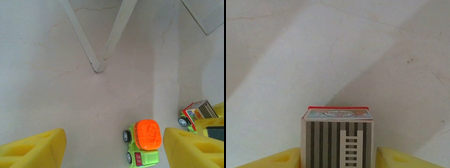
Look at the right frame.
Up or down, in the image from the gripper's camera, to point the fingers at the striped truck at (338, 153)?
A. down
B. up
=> B.
